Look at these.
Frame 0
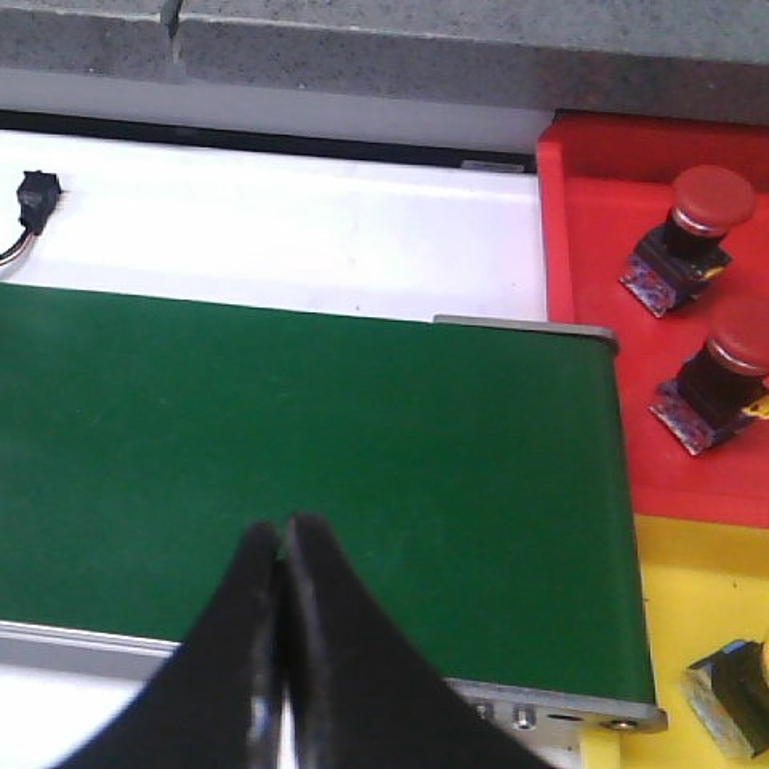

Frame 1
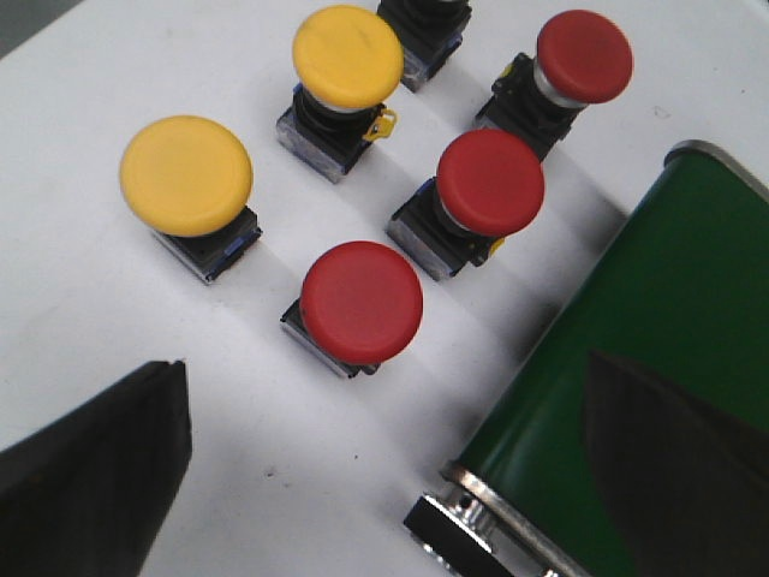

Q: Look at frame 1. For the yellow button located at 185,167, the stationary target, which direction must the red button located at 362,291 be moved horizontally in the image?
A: Left.
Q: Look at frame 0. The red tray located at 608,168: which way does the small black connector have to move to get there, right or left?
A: Right.
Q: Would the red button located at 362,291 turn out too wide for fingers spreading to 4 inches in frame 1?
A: No.
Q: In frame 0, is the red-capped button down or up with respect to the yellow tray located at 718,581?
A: Up.
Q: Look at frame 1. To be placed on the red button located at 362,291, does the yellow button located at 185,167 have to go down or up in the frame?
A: Down.
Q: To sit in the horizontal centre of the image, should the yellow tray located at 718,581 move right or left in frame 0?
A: Left.
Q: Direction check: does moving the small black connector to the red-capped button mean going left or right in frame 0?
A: Right.
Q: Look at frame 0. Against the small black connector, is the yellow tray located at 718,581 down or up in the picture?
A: Down.
